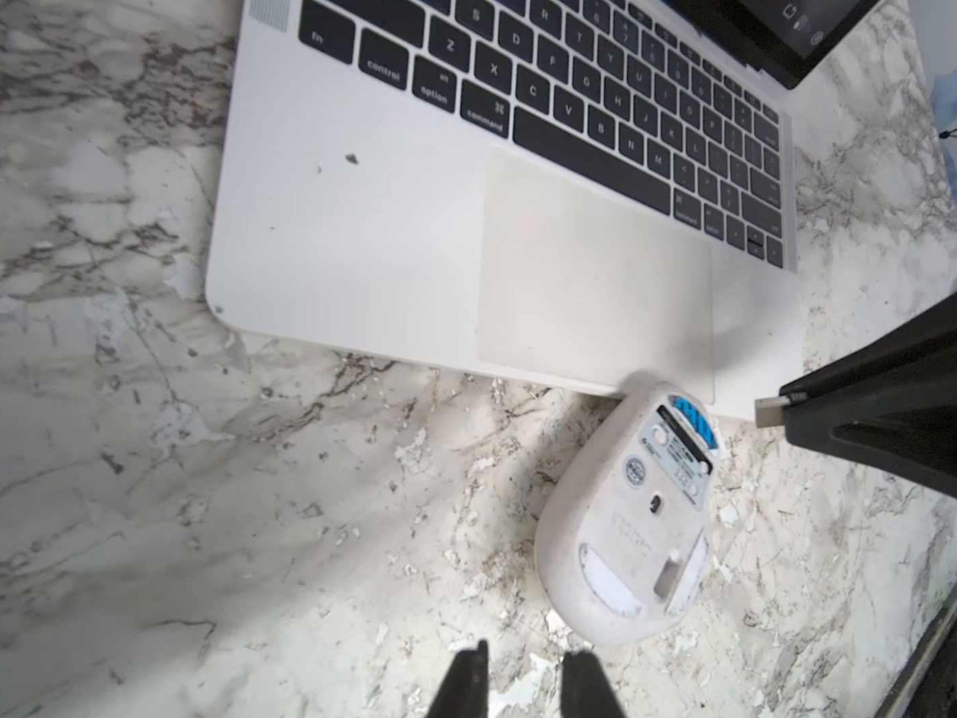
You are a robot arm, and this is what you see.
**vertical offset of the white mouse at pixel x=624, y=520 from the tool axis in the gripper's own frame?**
20 mm down

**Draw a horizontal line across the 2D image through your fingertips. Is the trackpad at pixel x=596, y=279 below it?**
No

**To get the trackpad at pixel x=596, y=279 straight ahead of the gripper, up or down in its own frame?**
Up

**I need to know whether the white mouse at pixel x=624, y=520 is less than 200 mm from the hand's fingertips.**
Yes

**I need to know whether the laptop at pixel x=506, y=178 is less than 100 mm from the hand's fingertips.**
No

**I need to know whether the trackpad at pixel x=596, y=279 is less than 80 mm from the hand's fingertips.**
No

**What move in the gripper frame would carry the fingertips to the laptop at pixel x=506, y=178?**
7 mm left, 84 mm up, 149 mm forward

